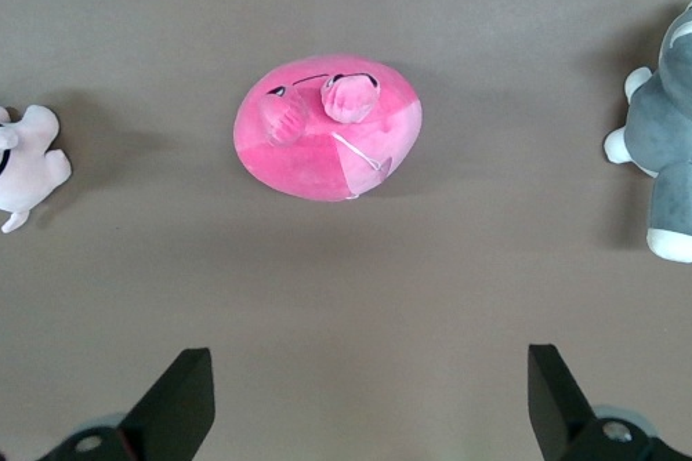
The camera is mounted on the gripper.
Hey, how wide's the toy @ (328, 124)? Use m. 0.167 metres
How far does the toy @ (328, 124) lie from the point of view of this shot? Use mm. 473 millimetres
